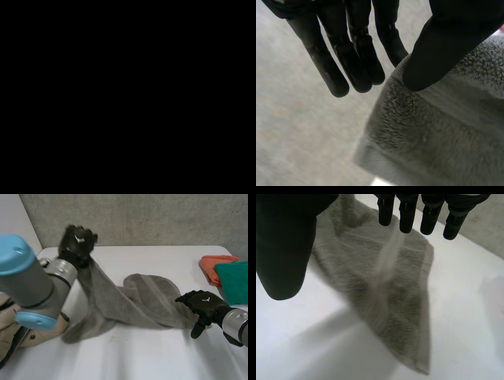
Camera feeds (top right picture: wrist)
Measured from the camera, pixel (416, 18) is 720 millimetres away.
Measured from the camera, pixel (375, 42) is 663 millimetres away.
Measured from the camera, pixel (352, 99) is 618 millimetres away.
